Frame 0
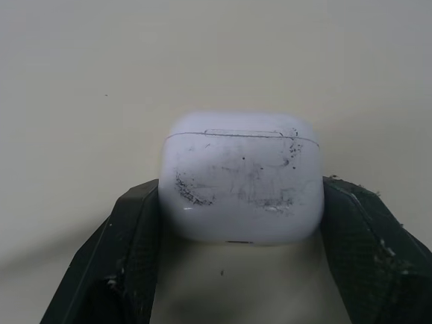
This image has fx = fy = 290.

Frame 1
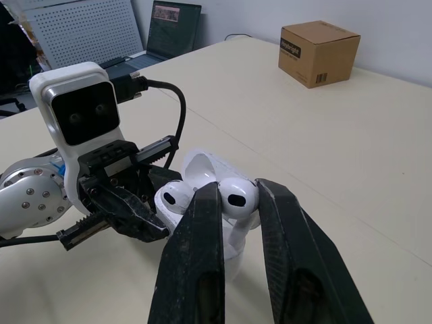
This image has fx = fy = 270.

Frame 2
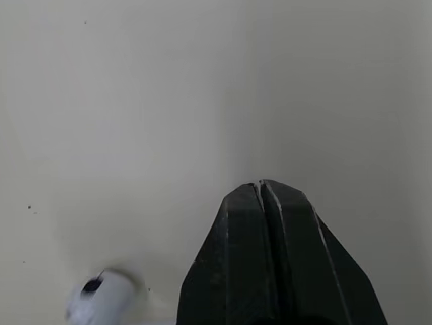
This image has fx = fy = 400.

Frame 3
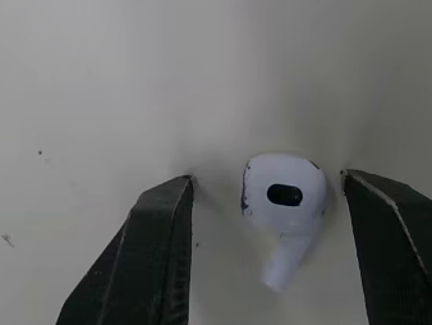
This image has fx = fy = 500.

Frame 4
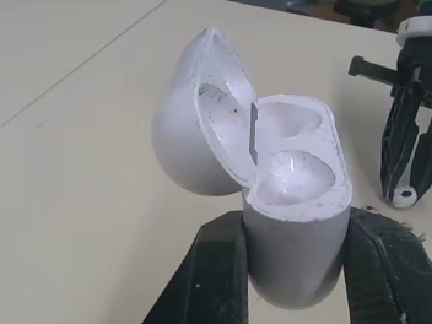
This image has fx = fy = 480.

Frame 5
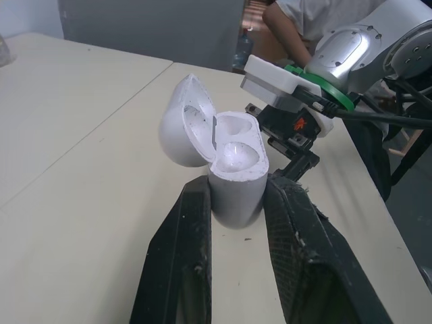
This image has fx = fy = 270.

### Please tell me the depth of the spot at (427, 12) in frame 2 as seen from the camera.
10.5 cm

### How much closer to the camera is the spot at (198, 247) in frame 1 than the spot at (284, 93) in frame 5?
13.9 cm

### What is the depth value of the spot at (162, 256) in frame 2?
11.4 cm

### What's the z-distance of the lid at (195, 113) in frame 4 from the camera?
8.2 cm

